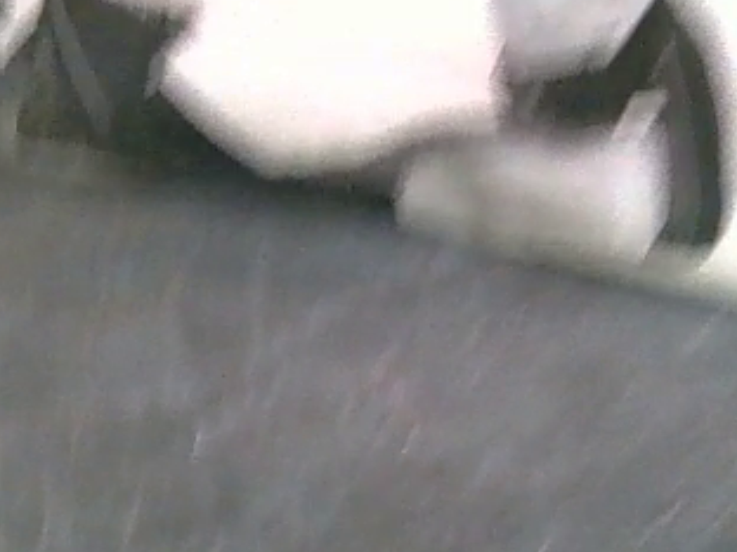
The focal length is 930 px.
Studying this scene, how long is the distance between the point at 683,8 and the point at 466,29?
0.195 feet

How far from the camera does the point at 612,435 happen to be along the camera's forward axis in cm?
20.6

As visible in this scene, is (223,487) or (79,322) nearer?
(223,487)

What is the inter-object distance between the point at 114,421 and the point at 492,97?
11.9cm

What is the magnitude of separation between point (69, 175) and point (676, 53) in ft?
0.545

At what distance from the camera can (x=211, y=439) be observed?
210mm

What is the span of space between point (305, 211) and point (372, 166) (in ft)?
0.124

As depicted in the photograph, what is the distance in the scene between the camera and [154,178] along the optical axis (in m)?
0.255

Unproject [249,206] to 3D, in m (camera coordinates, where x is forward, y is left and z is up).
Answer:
(0.247, 0.032, 0.019)

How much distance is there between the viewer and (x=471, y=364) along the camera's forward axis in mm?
218

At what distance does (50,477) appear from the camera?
206mm

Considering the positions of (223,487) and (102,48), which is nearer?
(223,487)

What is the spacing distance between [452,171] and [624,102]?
0.051 m

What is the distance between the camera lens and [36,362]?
8.80 inches

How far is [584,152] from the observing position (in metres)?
0.219

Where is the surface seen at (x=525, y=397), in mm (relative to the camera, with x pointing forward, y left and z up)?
(212, -36, -28)

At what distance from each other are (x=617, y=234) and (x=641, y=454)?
0.049 metres

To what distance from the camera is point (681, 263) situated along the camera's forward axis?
0.212 meters

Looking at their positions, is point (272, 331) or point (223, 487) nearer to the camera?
point (223, 487)

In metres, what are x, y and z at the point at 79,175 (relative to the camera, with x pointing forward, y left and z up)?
(0.256, 0.080, 0.028)

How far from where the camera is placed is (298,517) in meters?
0.198
